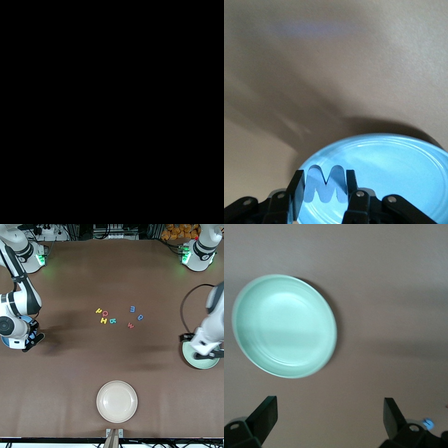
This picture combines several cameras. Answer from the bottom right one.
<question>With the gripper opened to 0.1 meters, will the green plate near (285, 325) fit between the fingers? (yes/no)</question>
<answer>No.</answer>
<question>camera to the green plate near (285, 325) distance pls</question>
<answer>The distance from the camera to the green plate near (285, 325) is 0.357 meters.</answer>
